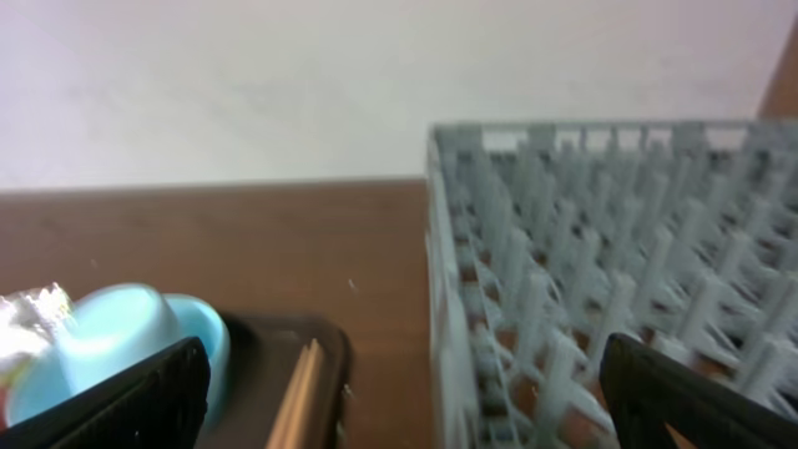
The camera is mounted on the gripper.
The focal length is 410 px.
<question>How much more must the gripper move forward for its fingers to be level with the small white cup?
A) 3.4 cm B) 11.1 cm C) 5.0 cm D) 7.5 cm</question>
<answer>B</answer>
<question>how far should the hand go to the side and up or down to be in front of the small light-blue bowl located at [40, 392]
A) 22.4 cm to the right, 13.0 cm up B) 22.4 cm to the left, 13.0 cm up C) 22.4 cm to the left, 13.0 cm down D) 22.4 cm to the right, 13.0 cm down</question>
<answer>C</answer>
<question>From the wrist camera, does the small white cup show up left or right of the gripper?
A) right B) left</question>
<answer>B</answer>
